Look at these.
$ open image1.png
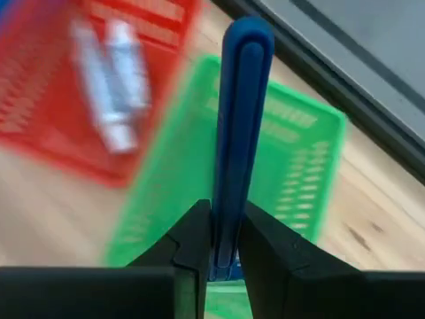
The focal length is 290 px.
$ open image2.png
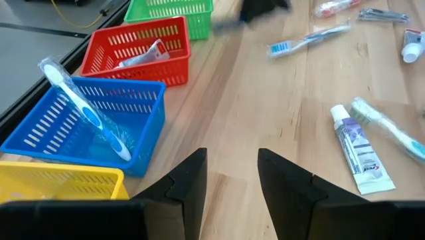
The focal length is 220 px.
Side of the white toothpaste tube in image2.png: right.
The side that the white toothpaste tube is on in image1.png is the left.
